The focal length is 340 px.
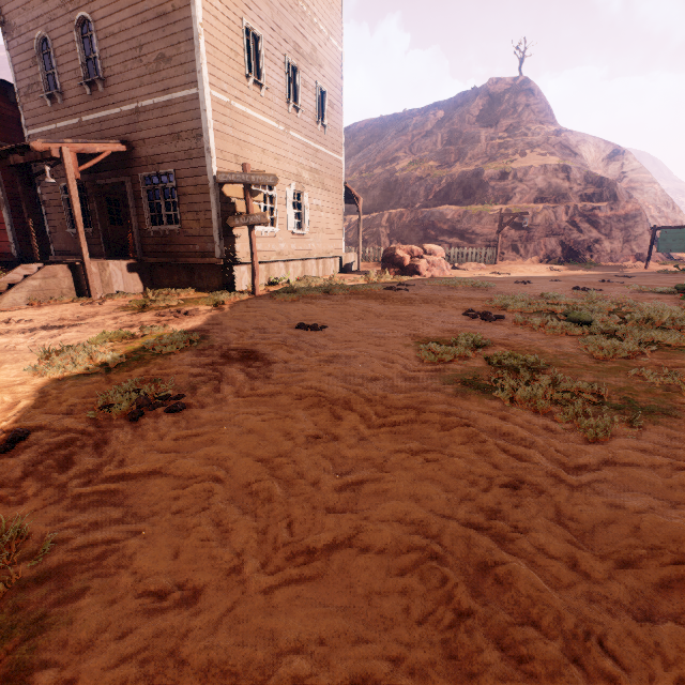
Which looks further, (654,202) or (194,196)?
(654,202)

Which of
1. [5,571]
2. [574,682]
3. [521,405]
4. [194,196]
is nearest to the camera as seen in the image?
[574,682]

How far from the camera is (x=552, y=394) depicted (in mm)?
3346

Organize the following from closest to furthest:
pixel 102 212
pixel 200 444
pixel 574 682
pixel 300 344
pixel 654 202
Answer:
pixel 574 682
pixel 200 444
pixel 300 344
pixel 102 212
pixel 654 202

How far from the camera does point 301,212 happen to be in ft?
41.8

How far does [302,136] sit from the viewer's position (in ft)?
40.0

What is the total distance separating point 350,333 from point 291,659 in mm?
4870

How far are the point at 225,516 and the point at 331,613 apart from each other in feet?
2.59

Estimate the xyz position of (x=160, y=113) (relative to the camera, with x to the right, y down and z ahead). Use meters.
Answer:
(-4.79, -6.00, 8.99)

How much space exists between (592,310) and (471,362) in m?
4.57

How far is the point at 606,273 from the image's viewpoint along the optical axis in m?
15.8

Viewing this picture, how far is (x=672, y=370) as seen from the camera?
13.3ft

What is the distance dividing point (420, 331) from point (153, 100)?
9.29m

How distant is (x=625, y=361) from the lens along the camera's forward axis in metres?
4.36

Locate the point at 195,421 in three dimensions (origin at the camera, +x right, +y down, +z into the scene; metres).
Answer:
(-1.28, 0.69, 2.99)

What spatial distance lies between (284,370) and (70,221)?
12350 mm

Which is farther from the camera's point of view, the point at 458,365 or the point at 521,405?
the point at 458,365

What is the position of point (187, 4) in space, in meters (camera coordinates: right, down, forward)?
(-3.56, -7.78, 7.89)

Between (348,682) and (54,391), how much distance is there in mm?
3866

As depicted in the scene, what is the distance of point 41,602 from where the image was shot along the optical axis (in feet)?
4.79

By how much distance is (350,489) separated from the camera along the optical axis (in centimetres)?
213

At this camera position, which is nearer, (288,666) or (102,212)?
(288,666)

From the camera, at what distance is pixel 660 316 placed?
6.51 meters
